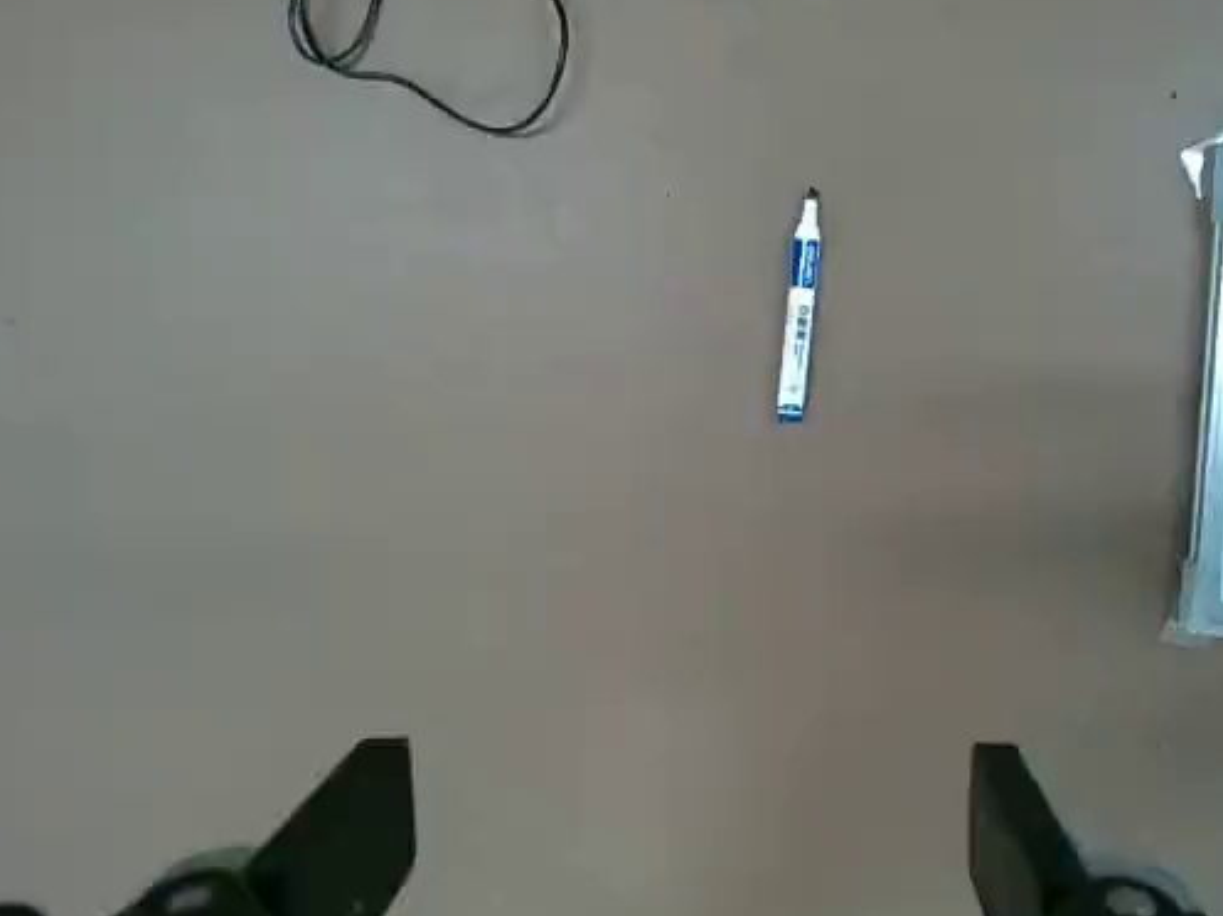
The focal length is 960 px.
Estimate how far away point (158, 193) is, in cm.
57.4
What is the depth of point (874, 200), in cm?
56.2
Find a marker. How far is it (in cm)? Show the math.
Location: (805, 242)
Edges: (789, 423), (812, 190)
Span in pixels = √((812 − 789)² + (423 − 190)²) = 234 px
Real span ≈ 13.8 cm
Depth = focal length × real span ÷ span in pixels = 960 × 13.8 ÷ 234 = 56.6 cm
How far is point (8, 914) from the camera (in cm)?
9.4
